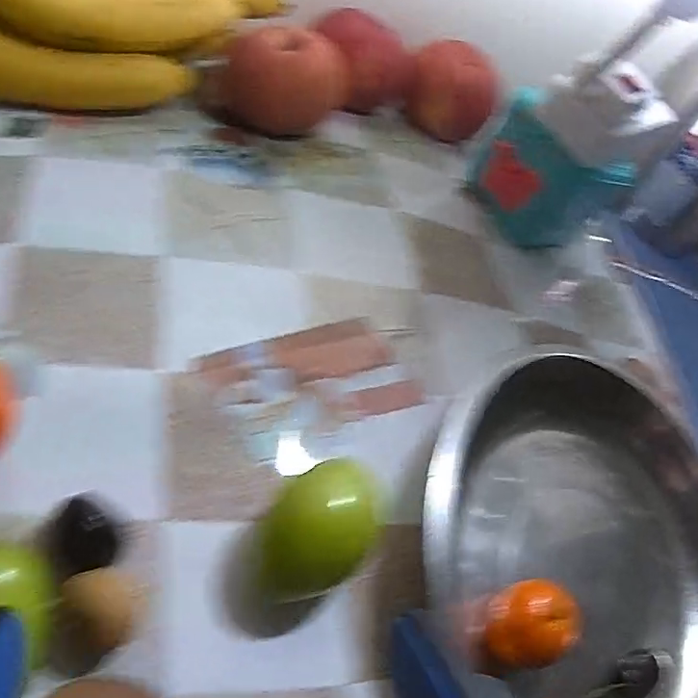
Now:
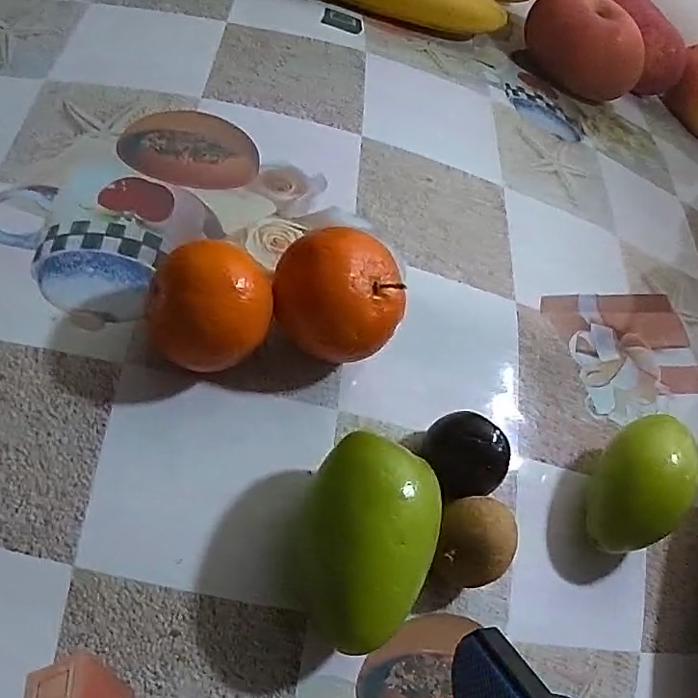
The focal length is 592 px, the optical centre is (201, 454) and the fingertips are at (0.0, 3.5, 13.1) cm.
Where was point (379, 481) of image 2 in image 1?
out of view
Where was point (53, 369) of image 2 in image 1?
out of view
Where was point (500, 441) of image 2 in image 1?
[94, 520]
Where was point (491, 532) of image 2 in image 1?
[97, 604]
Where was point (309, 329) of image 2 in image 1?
out of view
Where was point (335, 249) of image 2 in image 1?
out of view
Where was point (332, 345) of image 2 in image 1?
out of view
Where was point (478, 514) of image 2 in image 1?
[85, 589]
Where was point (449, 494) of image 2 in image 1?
[65, 572]
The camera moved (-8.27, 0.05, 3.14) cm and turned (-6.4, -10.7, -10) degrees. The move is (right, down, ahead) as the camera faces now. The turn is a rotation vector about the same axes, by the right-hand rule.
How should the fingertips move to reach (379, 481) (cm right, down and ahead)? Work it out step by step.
Match in image 1: out of view, so can't triangulate
Estimated depth ≈ 13.7 cm
Right of the camera = (x - centre x) * depth / focal length = (379 - 201) * 13.7 / 592 = 4.1 cm
Down from the camera = (y - centre y) * depth / focal length = (481 - 454) * 13.7 / 592 = 0.6 cm
Offset = (right, down, depth) - fingertips = (4.1, 0.6, 13.7) - (0.0, 3.5, 13.1) = (4.1, -2.9, 0.6) cm
Between the fingers? no
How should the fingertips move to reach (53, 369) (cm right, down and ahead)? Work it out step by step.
Match in image 1: out of view, so can't triangulate
Estimated depth ≈ 17.3 cm
Right of the camera = (x - centre x) * depth / focal length = (53 - 201) * 17.3 / 592 = -4.3 cm
Down from the camera = (y - centre y) * depth / focal length = (369 - 454) * 17.3 / 592 = -2.5 cm
Offset = (right, down, depth) - fingertips = (-4.3, -2.5, 17.3) - (0.0, 3.5, 13.1) = (-4.3, -6.0, 4.2) cm
Between the fingers? no
